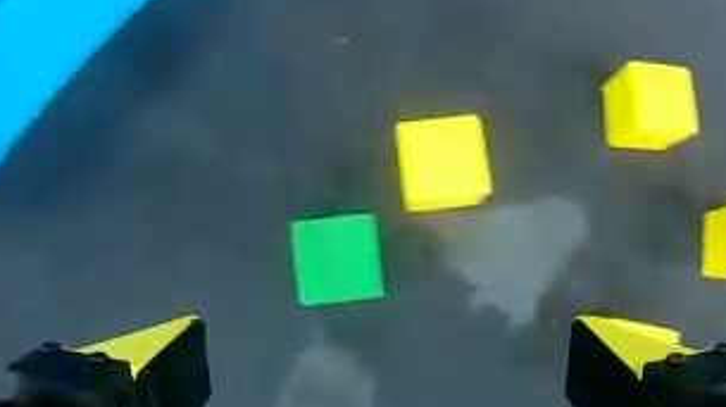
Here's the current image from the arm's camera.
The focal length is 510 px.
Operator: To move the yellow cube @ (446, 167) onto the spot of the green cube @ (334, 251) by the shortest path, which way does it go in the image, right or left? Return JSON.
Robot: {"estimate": "left"}
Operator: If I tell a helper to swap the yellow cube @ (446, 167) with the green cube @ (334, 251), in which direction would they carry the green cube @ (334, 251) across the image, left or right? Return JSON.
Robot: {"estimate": "right"}
